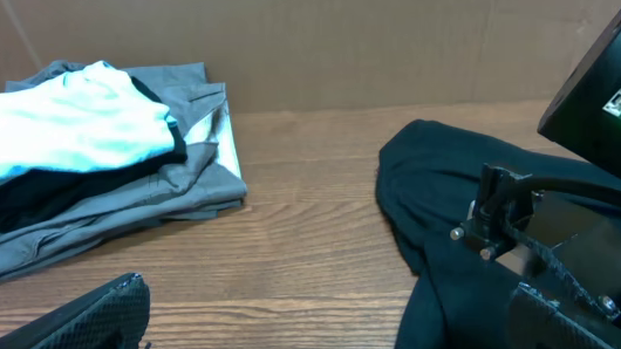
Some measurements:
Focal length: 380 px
(1) How far in front of the end effector tip, along its axis, is the black fabric @ (38, 194)? (Unit: cm) Round it.
Solution: Looks like 20 centimeters.
(2) For alignment with the black fabric @ (38, 194), what lateral step should the arm take? (Unit: cm) Round it.
Solution: Just about 25 centimeters left.
